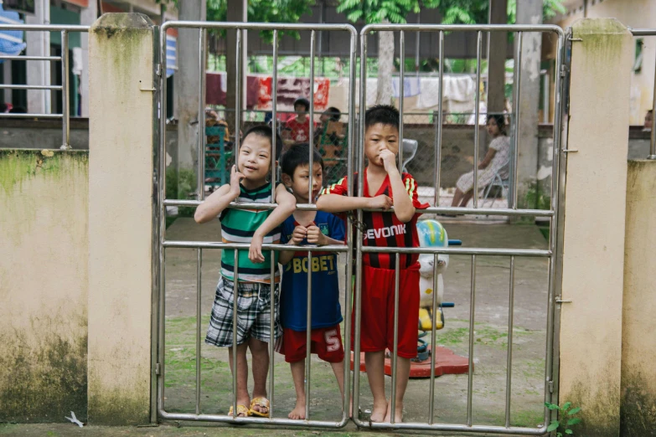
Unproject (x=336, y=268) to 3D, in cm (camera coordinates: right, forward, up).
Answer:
(4, 417, -26)

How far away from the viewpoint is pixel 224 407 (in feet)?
14.6

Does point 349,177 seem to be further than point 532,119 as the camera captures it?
No

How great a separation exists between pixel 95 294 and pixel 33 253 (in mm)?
410

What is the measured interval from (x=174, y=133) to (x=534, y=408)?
8.65 metres

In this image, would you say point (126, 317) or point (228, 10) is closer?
point (126, 317)

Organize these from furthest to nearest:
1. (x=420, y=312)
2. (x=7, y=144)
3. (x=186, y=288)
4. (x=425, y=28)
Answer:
(x=7, y=144) → (x=186, y=288) → (x=420, y=312) → (x=425, y=28)

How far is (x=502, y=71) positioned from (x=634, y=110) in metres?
8.63

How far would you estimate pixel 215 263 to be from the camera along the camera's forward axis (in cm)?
930

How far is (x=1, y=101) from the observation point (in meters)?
16.8

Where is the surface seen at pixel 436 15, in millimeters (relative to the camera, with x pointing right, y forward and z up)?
(3128, 23359, 5880)

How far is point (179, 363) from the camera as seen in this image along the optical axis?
5.24m

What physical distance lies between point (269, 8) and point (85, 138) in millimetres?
11804

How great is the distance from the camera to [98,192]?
401cm

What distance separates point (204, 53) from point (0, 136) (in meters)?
8.70

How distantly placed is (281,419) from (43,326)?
1322mm

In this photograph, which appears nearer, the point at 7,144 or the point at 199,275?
the point at 199,275

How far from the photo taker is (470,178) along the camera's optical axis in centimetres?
1059

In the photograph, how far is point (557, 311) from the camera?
392cm

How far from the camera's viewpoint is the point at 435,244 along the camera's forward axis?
4789 millimetres

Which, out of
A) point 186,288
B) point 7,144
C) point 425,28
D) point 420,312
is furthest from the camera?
point 7,144

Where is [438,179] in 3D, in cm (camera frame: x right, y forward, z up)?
(53, 390, 19)

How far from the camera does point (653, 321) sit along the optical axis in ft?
13.0
